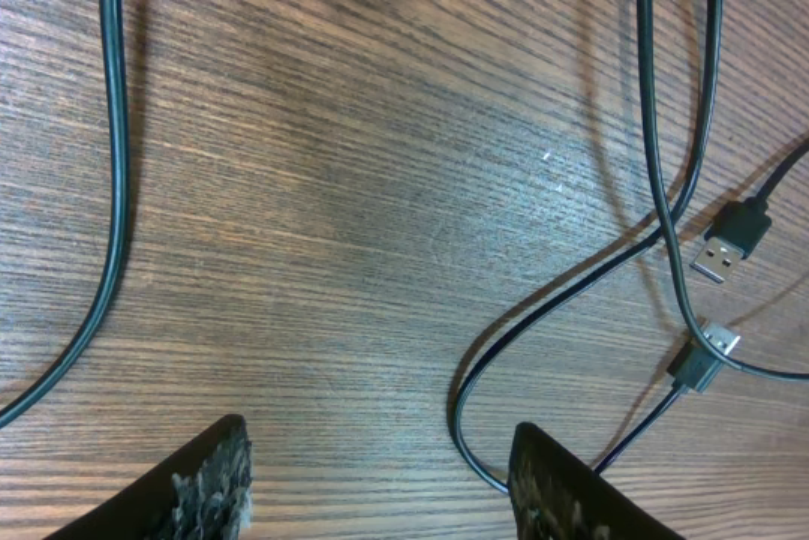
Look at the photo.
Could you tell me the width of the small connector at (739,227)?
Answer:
1.7 centimeters wide.
